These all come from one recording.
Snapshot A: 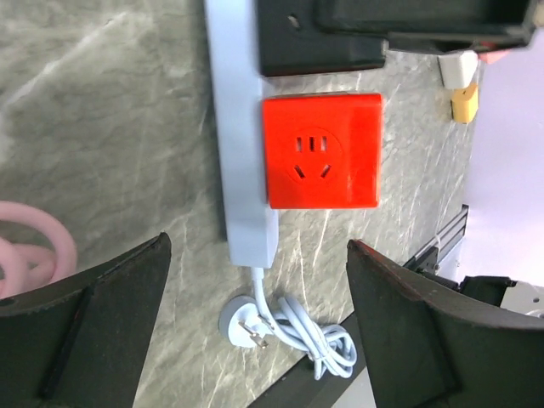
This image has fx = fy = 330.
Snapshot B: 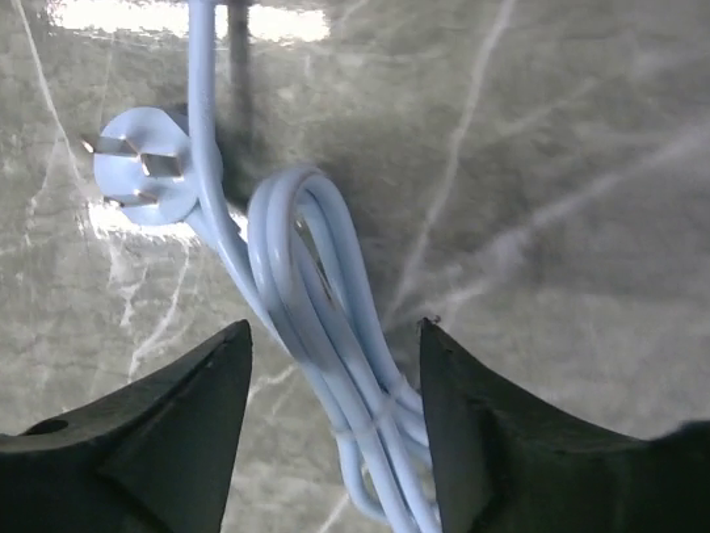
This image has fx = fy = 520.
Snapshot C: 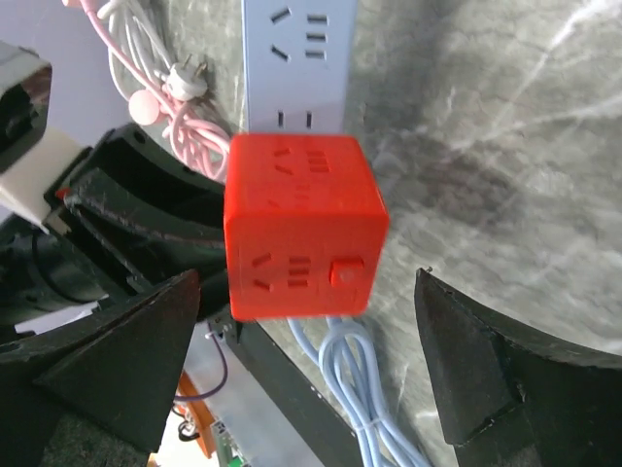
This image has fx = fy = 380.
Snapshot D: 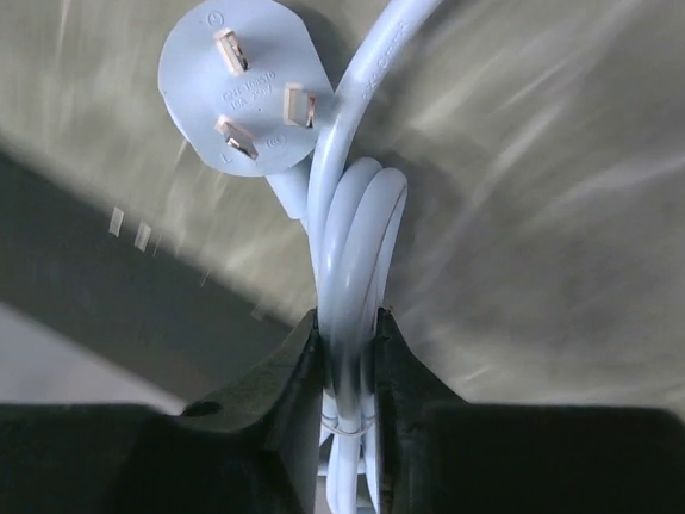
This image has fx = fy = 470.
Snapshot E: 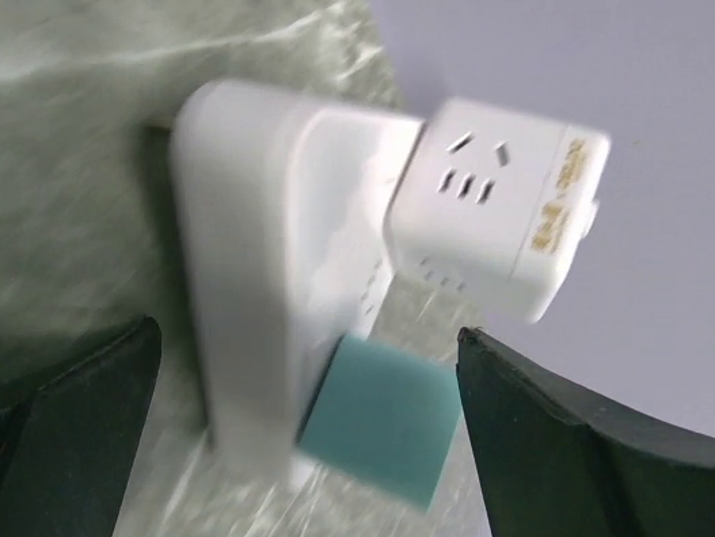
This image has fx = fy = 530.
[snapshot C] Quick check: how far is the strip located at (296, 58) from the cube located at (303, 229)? 7.2 cm.
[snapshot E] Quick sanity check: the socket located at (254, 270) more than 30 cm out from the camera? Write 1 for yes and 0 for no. 0
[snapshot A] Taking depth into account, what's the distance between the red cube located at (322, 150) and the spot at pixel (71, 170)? 12.2 cm.
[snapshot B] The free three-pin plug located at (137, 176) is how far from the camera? 15.3 cm.
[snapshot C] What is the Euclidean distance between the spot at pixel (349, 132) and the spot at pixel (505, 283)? 12.6 cm.
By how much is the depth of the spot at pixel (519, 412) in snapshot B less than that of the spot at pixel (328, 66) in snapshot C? 7.4 cm.
